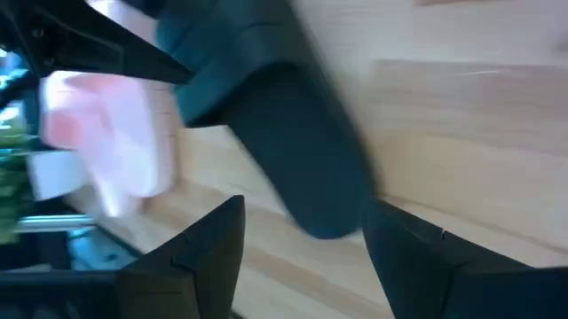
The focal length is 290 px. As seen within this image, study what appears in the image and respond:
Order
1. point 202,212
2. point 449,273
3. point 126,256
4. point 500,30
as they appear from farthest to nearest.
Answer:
point 126,256, point 202,212, point 500,30, point 449,273

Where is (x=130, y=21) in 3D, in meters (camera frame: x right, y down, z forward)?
(-0.142, -0.129, 0.267)

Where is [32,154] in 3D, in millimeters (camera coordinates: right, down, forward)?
(-350, -7, 400)

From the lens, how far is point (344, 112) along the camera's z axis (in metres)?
0.201

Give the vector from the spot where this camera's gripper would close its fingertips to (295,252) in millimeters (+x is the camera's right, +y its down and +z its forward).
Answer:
(1, 62, 143)

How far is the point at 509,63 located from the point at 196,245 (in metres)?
0.174

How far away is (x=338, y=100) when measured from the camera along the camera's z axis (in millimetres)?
201

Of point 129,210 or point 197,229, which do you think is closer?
point 197,229

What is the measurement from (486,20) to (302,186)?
0.149 meters

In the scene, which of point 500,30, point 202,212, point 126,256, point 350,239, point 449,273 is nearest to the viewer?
point 449,273

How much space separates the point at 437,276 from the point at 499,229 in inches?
5.36

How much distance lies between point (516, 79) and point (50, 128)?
456mm

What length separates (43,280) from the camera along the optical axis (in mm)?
35

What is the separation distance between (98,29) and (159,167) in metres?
0.189

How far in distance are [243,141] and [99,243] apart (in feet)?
1.363

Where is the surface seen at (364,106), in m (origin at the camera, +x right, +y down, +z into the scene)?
(0.055, -0.036, 0.194)

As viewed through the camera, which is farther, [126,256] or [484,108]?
[126,256]

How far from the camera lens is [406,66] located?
0.574ft

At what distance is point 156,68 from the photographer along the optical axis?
6.44 inches

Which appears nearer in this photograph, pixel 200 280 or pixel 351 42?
pixel 200 280

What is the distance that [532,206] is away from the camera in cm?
15.4

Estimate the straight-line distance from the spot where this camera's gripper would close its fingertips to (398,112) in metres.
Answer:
0.108

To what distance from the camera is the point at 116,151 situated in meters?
0.349

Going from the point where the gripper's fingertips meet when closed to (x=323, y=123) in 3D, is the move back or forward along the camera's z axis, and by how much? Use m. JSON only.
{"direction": "forward", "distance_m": 0.090}

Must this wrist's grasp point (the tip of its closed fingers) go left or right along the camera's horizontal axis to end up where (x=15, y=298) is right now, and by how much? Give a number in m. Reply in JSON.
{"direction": "left", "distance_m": 0.043}

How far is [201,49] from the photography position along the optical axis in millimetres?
176

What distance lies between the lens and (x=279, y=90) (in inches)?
8.06
